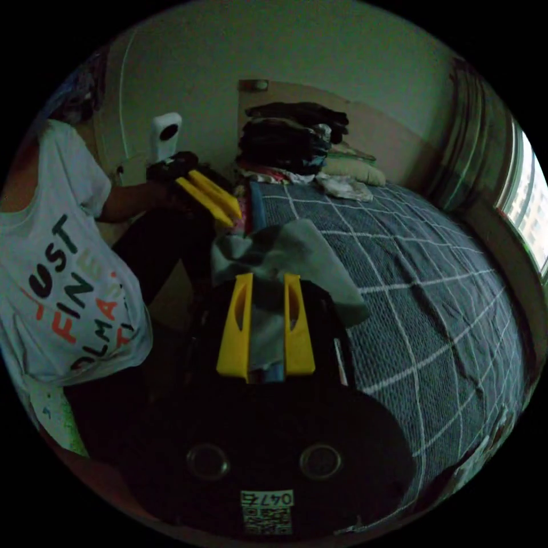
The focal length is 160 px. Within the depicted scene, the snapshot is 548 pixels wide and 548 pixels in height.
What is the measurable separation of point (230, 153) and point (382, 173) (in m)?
1.275

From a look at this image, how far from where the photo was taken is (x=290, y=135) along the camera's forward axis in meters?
0.570

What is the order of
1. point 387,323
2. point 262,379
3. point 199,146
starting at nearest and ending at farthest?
point 262,379 < point 387,323 < point 199,146

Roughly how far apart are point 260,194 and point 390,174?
5.541ft

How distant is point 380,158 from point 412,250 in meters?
1.404

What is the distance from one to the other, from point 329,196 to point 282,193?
0.244 metres

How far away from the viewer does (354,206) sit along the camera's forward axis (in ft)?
2.243

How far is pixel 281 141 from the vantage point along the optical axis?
1.973 feet

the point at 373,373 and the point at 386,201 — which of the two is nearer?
the point at 373,373

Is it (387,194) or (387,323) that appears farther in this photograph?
(387,194)

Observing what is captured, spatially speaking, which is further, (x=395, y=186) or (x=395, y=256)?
(x=395, y=186)

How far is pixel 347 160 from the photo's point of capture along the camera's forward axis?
86.3cm

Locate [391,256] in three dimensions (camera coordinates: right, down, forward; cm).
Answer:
(41.3, -7.6, 48.0)

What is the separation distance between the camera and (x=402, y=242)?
53.7 cm

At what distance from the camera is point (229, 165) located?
1.211m

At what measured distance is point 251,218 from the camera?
1.716 ft

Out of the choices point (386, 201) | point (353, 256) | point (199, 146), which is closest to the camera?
point (353, 256)

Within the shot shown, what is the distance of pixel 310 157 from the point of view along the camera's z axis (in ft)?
2.133

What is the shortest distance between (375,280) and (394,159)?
5.847ft

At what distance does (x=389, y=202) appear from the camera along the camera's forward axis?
823mm

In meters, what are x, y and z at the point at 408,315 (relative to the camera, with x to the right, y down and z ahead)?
(0.364, 0.104, 0.343)

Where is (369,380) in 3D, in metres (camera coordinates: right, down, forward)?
(0.185, 0.204, 0.247)

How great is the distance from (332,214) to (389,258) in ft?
0.912
